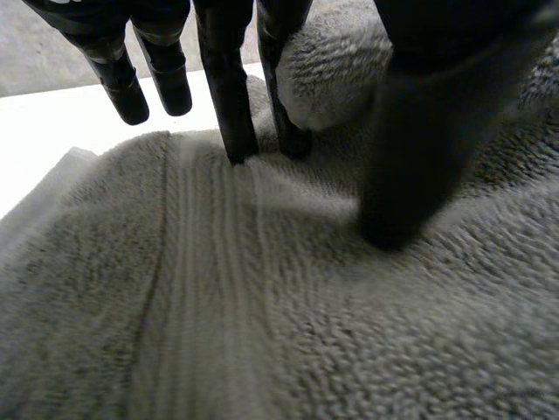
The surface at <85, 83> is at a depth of 569 millimetres.
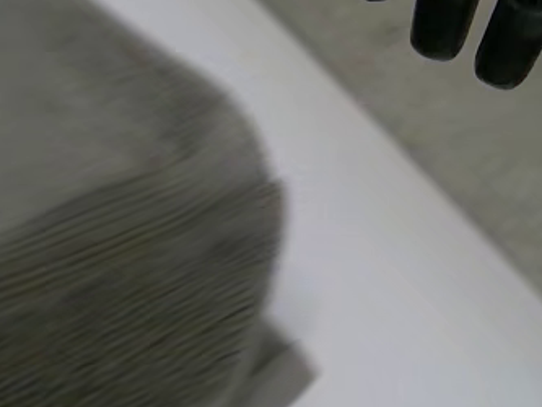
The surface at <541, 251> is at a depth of 655 millimetres.
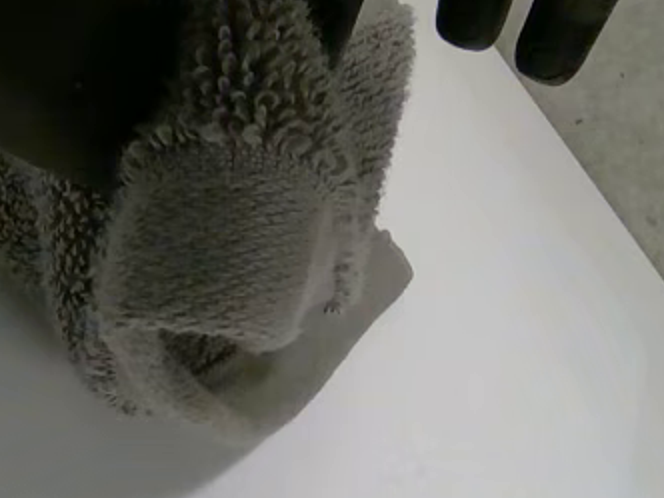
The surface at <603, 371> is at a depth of 400 millimetres.
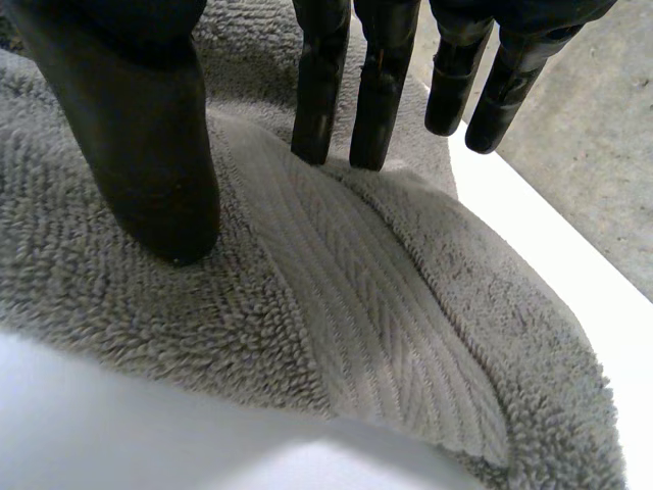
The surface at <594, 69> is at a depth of 457 millimetres.
